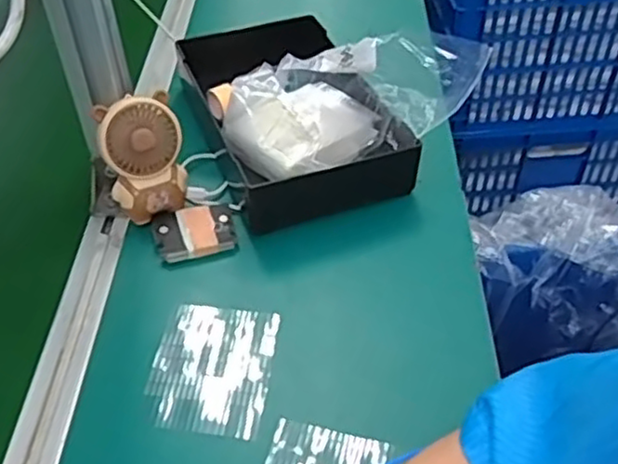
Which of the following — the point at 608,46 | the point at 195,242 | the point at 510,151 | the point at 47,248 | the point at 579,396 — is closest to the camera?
the point at 579,396

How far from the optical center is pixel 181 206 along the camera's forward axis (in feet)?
2.00

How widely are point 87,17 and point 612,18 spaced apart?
2.893 feet

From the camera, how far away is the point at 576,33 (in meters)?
1.12

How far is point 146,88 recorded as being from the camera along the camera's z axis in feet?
2.62

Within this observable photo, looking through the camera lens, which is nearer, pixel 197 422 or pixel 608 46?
pixel 197 422

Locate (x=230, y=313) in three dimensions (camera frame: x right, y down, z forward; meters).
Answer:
(-0.062, 0.064, 0.550)

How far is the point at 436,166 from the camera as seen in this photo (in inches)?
26.02

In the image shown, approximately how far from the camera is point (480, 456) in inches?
15.46

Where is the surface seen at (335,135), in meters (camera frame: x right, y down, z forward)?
(0.024, -0.090, 0.647)

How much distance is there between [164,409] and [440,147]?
0.35 m

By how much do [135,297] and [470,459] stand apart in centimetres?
29.5

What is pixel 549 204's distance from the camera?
79.0 cm

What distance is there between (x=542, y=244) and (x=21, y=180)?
0.56 metres

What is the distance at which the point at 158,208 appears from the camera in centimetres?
59.1

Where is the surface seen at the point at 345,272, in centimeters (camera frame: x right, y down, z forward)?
(2.9, 3.3, 58.3)

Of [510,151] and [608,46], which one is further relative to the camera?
[510,151]

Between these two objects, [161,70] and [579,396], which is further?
[161,70]

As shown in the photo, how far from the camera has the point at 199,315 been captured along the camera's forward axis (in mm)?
548

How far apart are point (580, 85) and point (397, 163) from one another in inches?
28.43

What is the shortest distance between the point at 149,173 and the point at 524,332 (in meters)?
0.47

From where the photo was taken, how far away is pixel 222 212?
2.019ft

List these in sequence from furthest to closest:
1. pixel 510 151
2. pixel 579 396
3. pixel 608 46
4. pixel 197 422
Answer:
1. pixel 510 151
2. pixel 608 46
3. pixel 197 422
4. pixel 579 396
